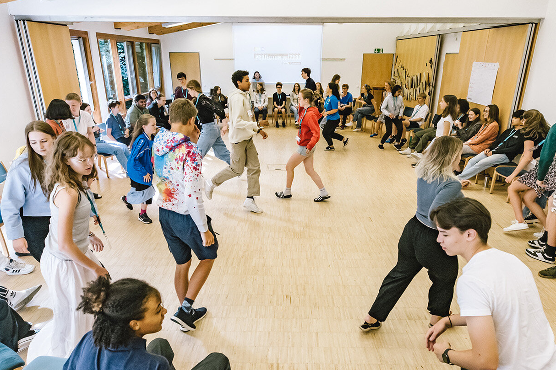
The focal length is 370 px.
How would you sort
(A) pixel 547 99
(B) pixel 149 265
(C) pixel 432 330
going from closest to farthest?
(C) pixel 432 330, (B) pixel 149 265, (A) pixel 547 99

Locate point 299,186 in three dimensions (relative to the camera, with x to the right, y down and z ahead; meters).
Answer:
(0.37, 0.03, 6.39)

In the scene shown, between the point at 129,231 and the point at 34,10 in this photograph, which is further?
the point at 34,10

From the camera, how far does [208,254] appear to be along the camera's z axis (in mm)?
2857

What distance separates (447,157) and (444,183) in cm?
17

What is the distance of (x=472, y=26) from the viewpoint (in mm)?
7466

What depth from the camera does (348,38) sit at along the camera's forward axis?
1291 centimetres

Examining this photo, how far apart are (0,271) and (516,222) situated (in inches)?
235

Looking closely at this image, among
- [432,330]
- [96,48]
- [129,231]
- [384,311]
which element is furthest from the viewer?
[96,48]

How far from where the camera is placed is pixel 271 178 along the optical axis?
6.79 metres

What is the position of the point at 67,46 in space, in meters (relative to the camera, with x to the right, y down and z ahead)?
(-3.95, -2.60, 7.11)

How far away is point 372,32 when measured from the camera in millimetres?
12689

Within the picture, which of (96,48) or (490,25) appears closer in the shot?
(490,25)

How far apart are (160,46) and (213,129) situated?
11.2m

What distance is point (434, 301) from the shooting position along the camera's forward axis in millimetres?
2690

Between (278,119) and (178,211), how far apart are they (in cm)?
1044

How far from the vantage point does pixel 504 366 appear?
155 centimetres

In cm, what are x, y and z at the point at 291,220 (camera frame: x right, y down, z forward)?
(19, 48, 504)

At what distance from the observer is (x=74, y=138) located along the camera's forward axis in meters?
2.16

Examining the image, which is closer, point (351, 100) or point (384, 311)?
point (384, 311)

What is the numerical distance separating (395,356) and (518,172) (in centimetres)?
359

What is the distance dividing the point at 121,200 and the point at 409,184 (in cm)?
479

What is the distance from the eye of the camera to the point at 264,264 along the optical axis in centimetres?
396
